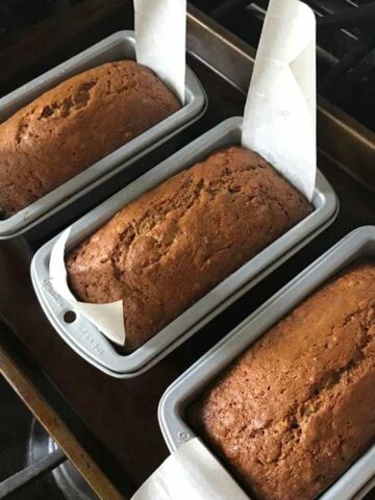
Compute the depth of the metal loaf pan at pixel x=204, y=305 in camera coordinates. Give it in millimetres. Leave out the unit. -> 545
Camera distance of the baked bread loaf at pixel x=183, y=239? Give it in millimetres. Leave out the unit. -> 554
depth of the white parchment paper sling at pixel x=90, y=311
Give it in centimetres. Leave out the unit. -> 53.8
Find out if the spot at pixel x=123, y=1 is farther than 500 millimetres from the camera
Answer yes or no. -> Yes.
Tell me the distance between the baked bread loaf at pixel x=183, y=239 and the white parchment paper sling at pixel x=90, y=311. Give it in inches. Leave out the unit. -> 2.4
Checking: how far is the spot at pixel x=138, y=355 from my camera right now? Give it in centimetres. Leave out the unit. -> 53.6
